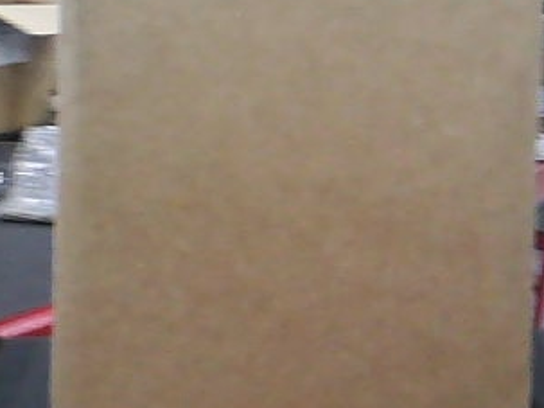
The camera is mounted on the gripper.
Question: I'd like the distance from the camera to the spot at 336,342. Report lengths in cm. Number only.
Answer: 9.1

Question: Tell me the distance from the camera to the plain tan cardboard box near 304,178. Report lengths in cm. Number only.
Answer: 9.0

Question: For this image, is the spot at 277,354 less than 20 centimeters away from the camera? Write 1 for yes and 0 for no.
Answer: 1

Question: Straight-line distance, the spot at 451,257 to the plain tan cardboard box near 304,178? Report lengths in cm. Number only.
Answer: 1.7

